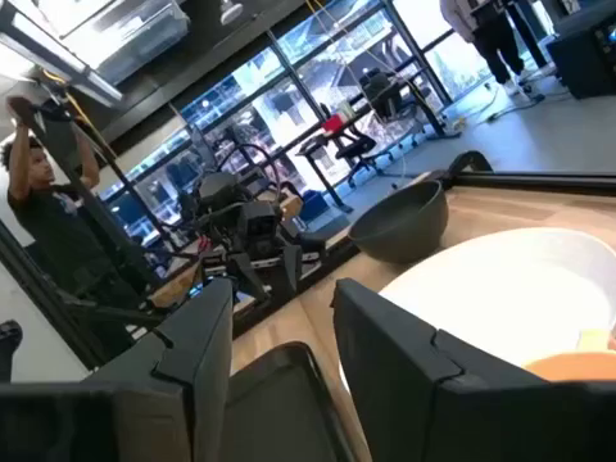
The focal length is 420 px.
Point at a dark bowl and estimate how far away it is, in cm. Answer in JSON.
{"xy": [395, 232], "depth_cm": 56.1}
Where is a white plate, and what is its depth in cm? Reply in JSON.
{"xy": [524, 286], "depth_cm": 41.1}
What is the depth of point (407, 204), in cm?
67.6
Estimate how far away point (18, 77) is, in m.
3.263
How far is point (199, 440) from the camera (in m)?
0.066
